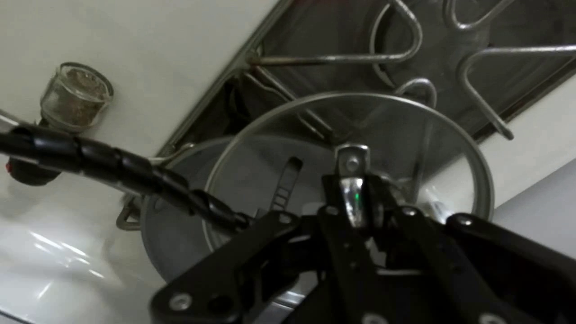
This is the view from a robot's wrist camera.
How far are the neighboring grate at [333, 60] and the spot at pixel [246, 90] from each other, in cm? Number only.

8.1

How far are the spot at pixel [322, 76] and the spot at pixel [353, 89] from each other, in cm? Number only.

3.3

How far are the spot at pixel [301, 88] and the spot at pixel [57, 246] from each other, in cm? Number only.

34.0

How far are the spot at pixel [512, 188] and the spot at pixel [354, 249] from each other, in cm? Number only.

32.6

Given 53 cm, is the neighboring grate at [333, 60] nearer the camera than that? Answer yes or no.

Yes.

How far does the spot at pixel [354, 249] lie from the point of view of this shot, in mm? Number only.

96

